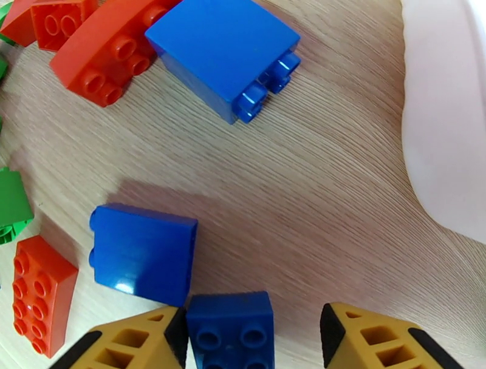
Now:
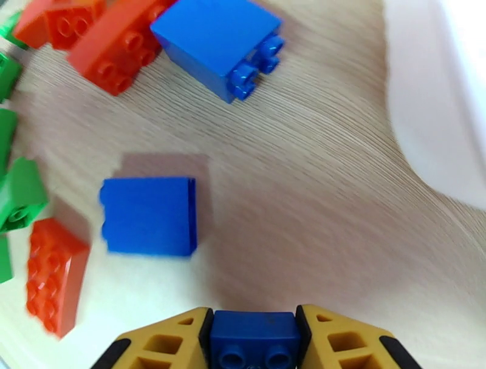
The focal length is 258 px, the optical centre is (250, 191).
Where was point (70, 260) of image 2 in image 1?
[56, 286]
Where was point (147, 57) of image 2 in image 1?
[140, 65]
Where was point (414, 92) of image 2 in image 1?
[434, 128]
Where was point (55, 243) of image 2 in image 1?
[41, 268]
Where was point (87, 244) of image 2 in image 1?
[74, 266]
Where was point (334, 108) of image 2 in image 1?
[345, 134]
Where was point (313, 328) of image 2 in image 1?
on the gripper
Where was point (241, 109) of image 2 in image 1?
[244, 131]
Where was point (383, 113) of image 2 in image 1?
[394, 141]
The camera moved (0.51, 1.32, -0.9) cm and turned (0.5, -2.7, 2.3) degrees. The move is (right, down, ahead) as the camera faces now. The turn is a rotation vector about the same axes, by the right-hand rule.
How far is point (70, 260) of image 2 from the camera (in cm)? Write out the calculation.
Same point in image 1: (56, 286)
Lens distortion: too large to triangulate
Depth by eye ≈ 9.0 cm
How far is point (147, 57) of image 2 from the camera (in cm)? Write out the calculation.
Same point in image 1: (140, 65)
Lens distortion: too large to triangulate
Depth by eye ≈ 9.7 cm
